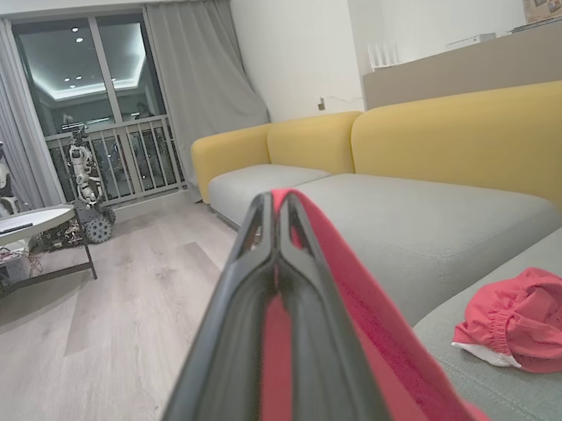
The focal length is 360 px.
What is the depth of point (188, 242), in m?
2.485
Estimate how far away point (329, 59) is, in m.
2.665
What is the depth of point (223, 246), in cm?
226.2
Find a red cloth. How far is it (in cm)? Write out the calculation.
Location: (524, 321)
Edge pixels: (516, 360), (551, 273)
Apparent size = sqrt((551 - 516)**2 + (360 - 273)**2) = 94 px
True size ~ 13.2 cm
Depth = focal length * true size / apparent size = 360 * 13.2 / 94 = 50.6 cm
